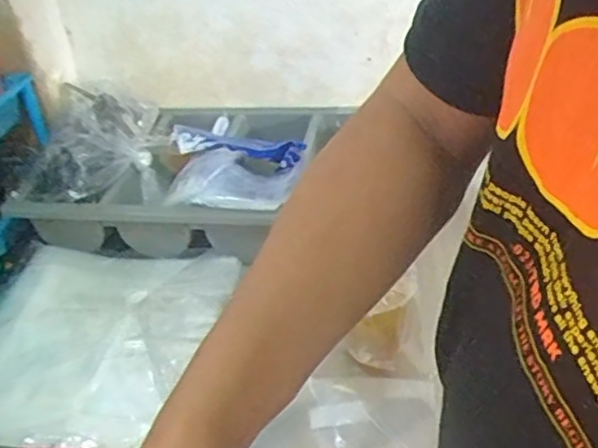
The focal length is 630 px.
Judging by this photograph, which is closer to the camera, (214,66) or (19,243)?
(19,243)

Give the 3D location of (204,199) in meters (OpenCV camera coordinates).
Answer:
(-0.111, -0.028, 0.743)

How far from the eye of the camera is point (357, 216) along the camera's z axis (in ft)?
1.114

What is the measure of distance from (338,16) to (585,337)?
0.753m

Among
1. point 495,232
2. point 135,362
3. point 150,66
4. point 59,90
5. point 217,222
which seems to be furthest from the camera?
point 150,66

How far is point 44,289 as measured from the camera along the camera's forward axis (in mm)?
742

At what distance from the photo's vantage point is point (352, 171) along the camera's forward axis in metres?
0.351

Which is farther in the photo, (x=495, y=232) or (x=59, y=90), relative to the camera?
(x=59, y=90)

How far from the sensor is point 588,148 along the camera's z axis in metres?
0.201

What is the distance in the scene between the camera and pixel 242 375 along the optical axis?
0.993 feet

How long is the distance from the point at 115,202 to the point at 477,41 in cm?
53.8

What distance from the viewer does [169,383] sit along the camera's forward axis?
0.639 m

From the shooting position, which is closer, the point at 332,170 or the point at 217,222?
the point at 332,170

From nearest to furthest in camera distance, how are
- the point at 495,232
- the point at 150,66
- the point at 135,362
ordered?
the point at 495,232
the point at 135,362
the point at 150,66

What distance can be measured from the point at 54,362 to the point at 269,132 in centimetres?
41.2

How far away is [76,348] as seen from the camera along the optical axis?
683 millimetres

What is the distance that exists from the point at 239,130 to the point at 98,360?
39.3 centimetres

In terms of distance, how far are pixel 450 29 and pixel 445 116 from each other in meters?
0.049

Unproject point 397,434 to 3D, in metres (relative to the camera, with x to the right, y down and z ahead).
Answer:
(0.091, 0.193, 0.578)

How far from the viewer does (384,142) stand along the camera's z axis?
356 millimetres

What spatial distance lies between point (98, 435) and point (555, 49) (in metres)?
0.536

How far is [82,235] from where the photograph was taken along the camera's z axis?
2.569ft

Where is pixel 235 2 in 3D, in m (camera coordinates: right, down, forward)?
(-0.089, -0.308, 0.878)
